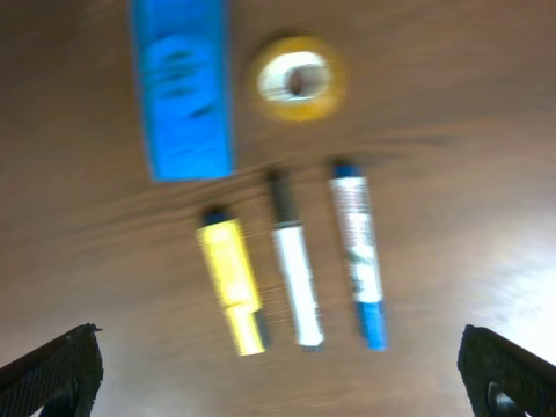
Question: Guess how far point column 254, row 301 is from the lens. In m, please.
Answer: Approximately 0.30 meters

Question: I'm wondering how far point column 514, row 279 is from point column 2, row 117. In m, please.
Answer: Approximately 0.43 meters

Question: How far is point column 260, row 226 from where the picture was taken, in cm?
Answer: Approximately 30 centimeters

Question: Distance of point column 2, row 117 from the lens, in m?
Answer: Approximately 0.33 meters

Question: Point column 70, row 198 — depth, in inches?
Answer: Approximately 13 inches

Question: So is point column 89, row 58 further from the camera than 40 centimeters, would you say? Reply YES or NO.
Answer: NO

